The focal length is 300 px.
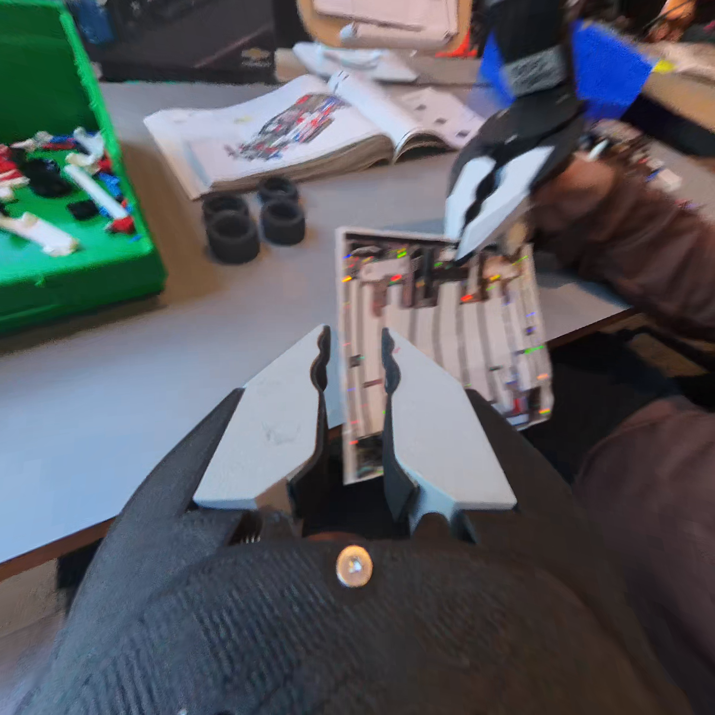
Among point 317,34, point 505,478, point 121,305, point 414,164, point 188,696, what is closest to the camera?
point 188,696

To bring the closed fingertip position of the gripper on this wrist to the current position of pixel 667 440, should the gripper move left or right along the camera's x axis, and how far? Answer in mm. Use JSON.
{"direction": "right", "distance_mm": 276}

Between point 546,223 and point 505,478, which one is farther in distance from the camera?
point 546,223

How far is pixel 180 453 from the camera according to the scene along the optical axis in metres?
0.073

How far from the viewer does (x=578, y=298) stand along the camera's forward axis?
317mm

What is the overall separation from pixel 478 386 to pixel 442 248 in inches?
4.09

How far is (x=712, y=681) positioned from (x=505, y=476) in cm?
24.7

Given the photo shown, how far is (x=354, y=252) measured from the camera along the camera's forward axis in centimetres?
18.7

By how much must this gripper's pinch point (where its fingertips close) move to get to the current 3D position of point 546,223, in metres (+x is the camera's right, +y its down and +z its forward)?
(0.188, -0.117, 0.145)

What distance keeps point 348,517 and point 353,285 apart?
21.1 centimetres

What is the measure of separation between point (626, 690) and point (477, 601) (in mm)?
19

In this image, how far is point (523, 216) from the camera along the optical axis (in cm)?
24.9

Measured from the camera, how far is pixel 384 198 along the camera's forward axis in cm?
36.6

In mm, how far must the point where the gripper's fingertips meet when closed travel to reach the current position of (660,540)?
267

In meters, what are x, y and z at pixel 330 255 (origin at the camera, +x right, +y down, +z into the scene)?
(-0.026, -0.101, 0.298)

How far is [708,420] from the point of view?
262 mm

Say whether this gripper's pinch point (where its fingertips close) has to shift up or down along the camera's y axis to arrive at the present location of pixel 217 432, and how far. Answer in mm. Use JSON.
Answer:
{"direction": "down", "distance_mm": 35}

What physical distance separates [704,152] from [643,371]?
1.795 ft

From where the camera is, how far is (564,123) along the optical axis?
0.716ft

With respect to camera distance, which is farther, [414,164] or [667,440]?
[414,164]

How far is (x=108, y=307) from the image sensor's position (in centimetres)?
22.8

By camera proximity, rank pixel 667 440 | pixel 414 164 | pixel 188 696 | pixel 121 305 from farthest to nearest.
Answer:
pixel 414 164
pixel 667 440
pixel 121 305
pixel 188 696

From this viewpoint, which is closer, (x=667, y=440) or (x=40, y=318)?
(x=40, y=318)

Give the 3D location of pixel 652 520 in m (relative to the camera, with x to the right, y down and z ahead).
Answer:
(0.221, 0.122, 0.224)

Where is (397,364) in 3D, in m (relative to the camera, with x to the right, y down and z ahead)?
(0.014, 0.002, 0.105)

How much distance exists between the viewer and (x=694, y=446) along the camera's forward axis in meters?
0.243

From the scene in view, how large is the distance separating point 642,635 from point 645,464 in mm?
303
